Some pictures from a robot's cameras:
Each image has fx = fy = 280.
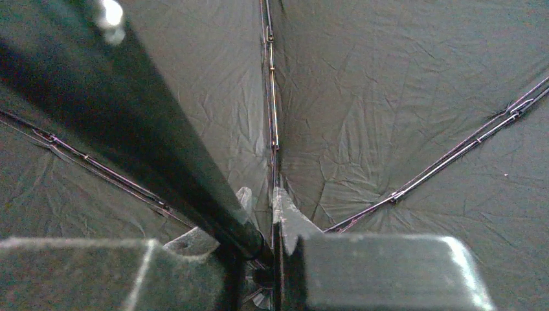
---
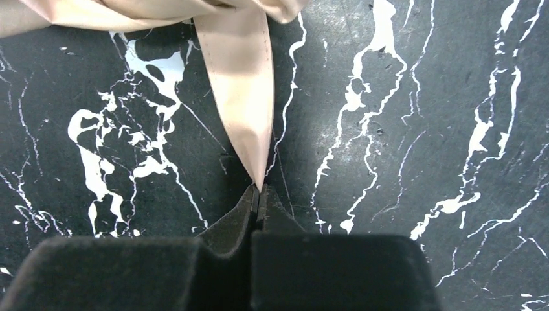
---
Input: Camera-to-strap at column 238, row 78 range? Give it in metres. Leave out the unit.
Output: 0.128
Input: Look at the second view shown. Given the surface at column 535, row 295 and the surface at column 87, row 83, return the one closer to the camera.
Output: surface at column 87, row 83
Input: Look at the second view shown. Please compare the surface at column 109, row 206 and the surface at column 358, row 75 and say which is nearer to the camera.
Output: surface at column 358, row 75
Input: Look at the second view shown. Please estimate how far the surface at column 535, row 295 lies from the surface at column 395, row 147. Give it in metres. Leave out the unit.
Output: 0.139
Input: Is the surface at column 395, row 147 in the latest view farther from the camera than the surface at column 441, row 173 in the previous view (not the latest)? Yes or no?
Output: No.
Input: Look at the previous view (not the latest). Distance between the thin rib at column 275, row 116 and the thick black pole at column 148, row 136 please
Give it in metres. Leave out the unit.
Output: 0.234
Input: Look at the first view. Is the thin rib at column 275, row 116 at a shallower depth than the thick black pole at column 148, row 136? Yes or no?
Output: No.
